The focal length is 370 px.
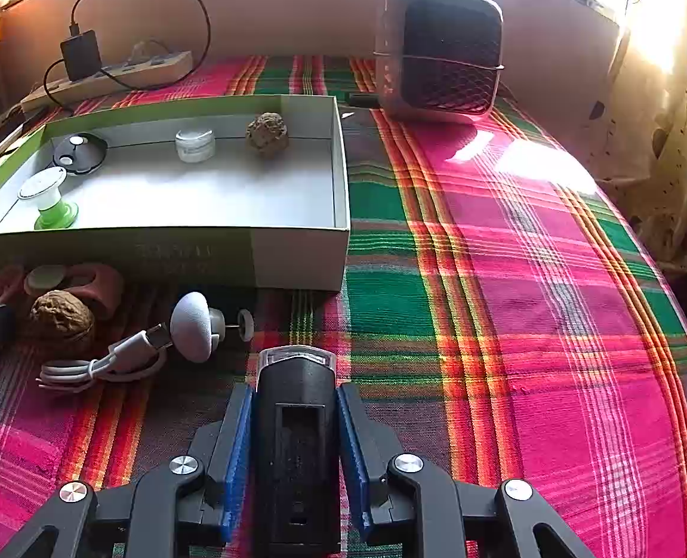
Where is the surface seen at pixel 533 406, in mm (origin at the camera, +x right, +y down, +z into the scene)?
(81, 51, 132)

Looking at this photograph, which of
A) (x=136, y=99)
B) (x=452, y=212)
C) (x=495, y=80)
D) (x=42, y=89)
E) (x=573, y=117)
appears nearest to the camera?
(x=452, y=212)

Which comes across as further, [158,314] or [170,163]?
[170,163]

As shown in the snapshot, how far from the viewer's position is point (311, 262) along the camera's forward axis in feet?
0.48

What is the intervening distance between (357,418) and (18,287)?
0.546 feet

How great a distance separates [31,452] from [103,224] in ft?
0.44

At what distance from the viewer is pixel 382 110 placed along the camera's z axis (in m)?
0.32

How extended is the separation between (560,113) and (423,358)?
60.4 centimetres

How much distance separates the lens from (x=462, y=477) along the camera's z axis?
111mm

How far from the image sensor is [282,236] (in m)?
0.14

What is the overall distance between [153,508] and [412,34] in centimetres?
31.9

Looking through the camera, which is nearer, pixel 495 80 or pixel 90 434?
pixel 90 434

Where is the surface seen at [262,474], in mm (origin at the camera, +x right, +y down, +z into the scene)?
(-21, 55, 91)

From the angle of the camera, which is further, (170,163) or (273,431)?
(170,163)

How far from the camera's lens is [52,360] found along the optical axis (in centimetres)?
11.4

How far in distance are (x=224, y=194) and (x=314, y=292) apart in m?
0.09

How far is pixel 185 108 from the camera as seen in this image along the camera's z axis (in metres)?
0.23

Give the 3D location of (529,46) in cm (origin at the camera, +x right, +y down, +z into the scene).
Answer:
(30.4, -36.2, 43.7)

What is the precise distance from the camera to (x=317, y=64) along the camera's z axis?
430mm

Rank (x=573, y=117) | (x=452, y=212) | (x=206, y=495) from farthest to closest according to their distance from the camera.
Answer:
(x=573, y=117), (x=452, y=212), (x=206, y=495)

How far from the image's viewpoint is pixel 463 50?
25.4 cm

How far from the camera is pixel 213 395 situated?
0.404 feet

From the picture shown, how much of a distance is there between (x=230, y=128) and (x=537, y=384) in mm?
248
